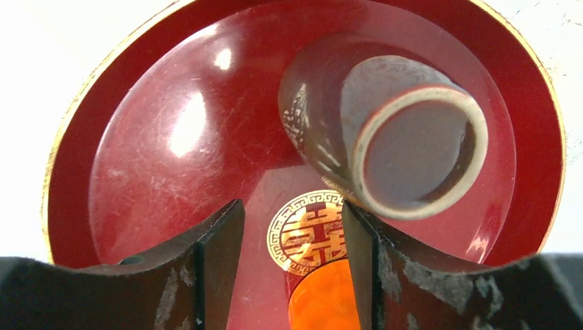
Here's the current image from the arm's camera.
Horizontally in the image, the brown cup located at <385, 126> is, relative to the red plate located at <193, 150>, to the right.
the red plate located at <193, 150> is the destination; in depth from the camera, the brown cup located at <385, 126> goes farther
